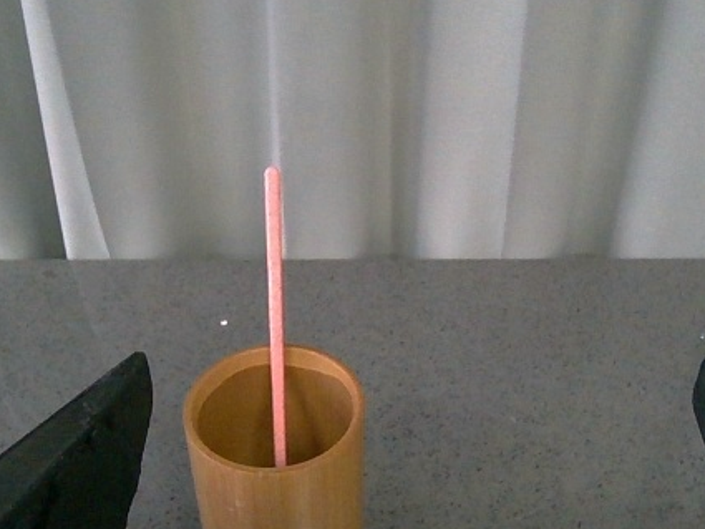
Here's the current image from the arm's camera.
Question: Would the gripper still be short of the cup after advancing 5 cm in the direction it points? (Y/N)
Answer: Y

Question: Please report the left/right offset of the cup from the gripper.
Answer: 4.0 cm to the left

Question: How much higher or lower than the tool line is the cup, as seen by the wrist camera?
Answer: 18.2 cm down

